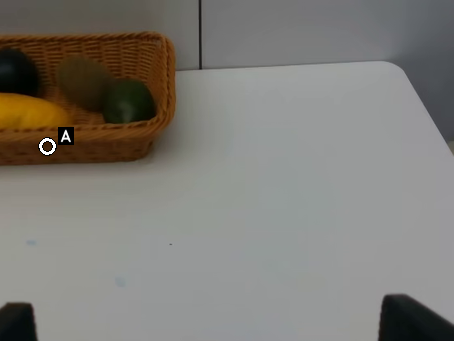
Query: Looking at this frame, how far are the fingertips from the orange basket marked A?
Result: 39.7 cm
